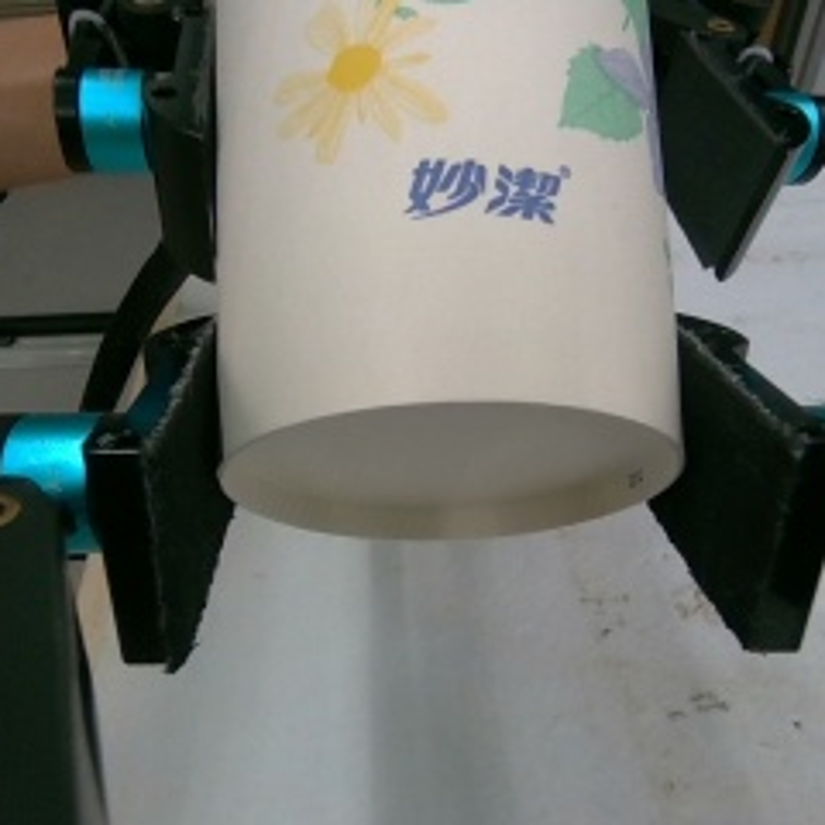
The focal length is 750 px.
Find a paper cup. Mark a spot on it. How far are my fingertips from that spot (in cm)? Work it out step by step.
Where the fingertips would meet: pixel (435, 469), depth ≈ 11.2 cm
Paper cup: pixel (445, 273), depth ≈ 7.4 cm
Ahead = object depth − fingertip depth = 7.4 − 11.2 = -3.8 cm
Right of the fingertips ≈ -0.2 cm
Down from the fingertips ≈ -2.2 cm
Total distance = √(ahead² + right² + down²) = √((-3.8)² + (-0.2)² + (-2.2)²) = 4.4 cm
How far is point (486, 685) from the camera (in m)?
0.20
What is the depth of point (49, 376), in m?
1.48
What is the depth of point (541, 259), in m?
0.07
